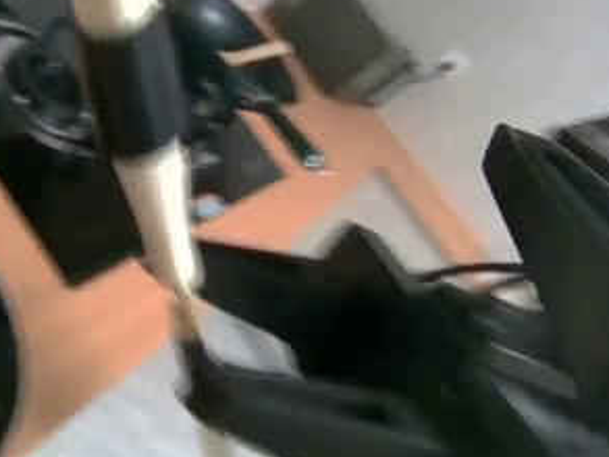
Where along the depth axis is the spot at 481,217, counting from the camera (m)? Leave out the unit. 1.9
Relative to the camera, is the spot at 398,67 nearer than the spot at 34,25? True or false? False.
Which is the closer of the two, the spot at 50,202 or the spot at 408,198? spot at 50,202
Tell me the distance from the viewpoint to the spot at 121,453. (in m) Leave out the unit. 1.8
Find the distance between the spot at 431,129 and the camera. (in m) Leave out the unit. 1.9
How far is the spot at 34,25 from the spot at 408,198 (m)? Leave out the unit. 1.1
what is distance between the spot at 431,129 and the spot at 50,202
(in m) Leave out the unit. 1.4
